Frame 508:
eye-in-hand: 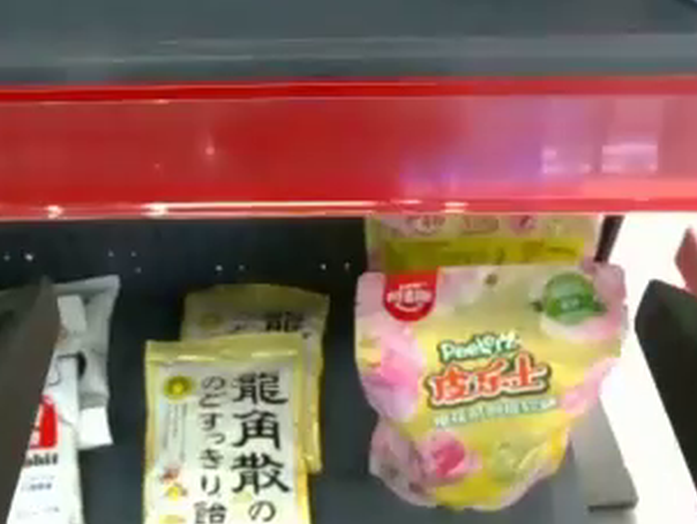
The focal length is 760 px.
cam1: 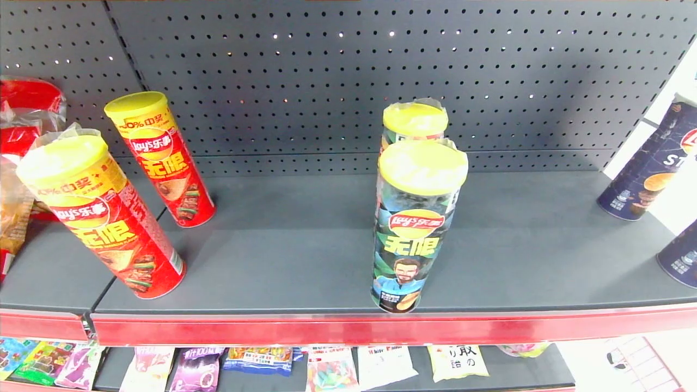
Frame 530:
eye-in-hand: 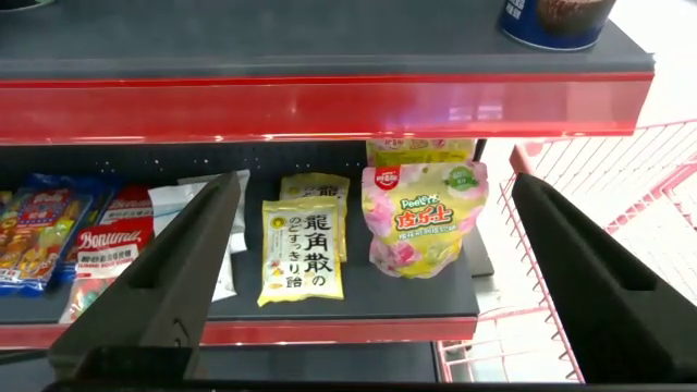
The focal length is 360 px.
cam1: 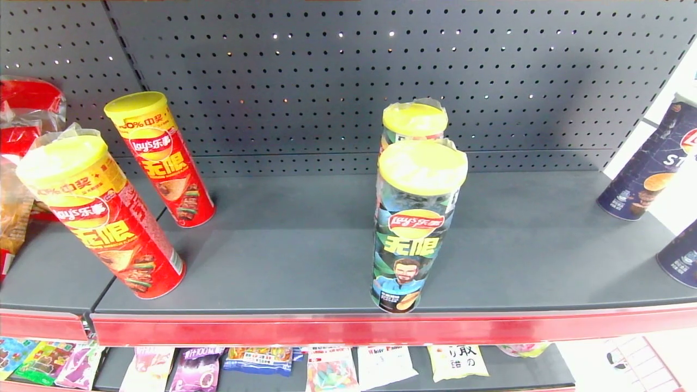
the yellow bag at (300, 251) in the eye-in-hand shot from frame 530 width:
122 mm
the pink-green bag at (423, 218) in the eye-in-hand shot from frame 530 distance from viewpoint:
495 mm
